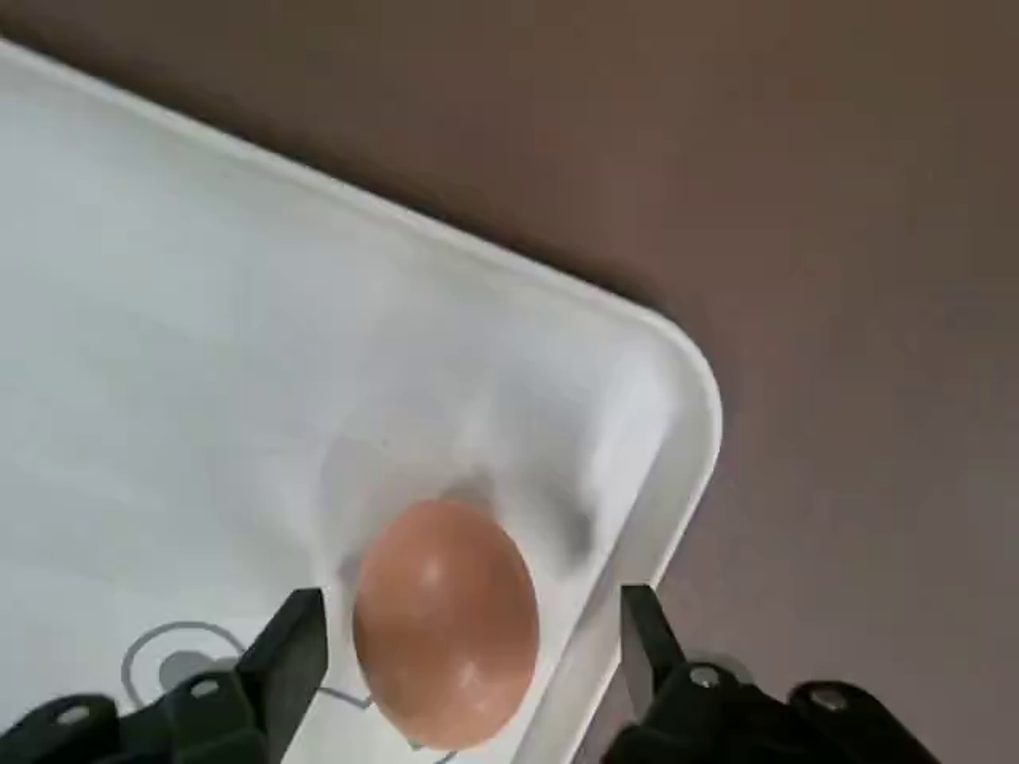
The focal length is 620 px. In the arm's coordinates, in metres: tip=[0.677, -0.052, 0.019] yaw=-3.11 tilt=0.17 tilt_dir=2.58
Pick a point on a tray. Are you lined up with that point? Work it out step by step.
Tray: pixel (257, 357)
Where the gripper would land: (477, 600)
Error right in the image ≈ -0.051 m
Error up in the image ≈ 0.062 m
Image right, in the arm's axes = (cos(yaw), sin(yaw)) = (cos(-3.11), sin(-3.11)) = (-1.000, -0.032)
Image up, in the arm's axes = (-sin(yaw), cos(yaw)) = (0.032, -1.000)
Move = error right * image right + error up * image up = -0.051 * (-1.000, -0.032) + 0.062 * (0.032, -1.000) = (0.053, -0.060) m
Goal = tip + move = (0.677, -0.052) + (0.053, -0.060) = (0.730, -0.112) m
Length of the move = sqrt(0.053^2 + (-0.060)^2) = 0.080 m
Lined up (within 0.02 m)? 0.080 >= 0.02, so no
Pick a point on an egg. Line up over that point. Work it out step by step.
Egg: pixel (443, 604)
Where the gripper would land: (477, 600)
Error right in the image ≈ -0.010 m
Error up in the image ≈ 0.012 m
Image right, in the arm's axes = (cos(yaw), sin(yaw)) = (cos(-3.11), sin(-3.11)) = (-1.000, -0.032)
Image up, in the arm's axes = (-sin(yaw), cos(yaw)) = (0.032, -1.000)
Move = error right * image right + error up * image up = -0.010 * (-1.000, -0.032) + 0.012 * (0.032, -1.000) = (0.010, -0.012) m
Goal = tip + move = (0.677, -0.052) + (0.010, -0.012) = (0.687, -0.064) m
Length of the move = sqrt(0.010^2 + (-0.012)^2) = 0.016 m
Lined up before the move (within 0.02 m)? 0.016 < 0.02, so yes
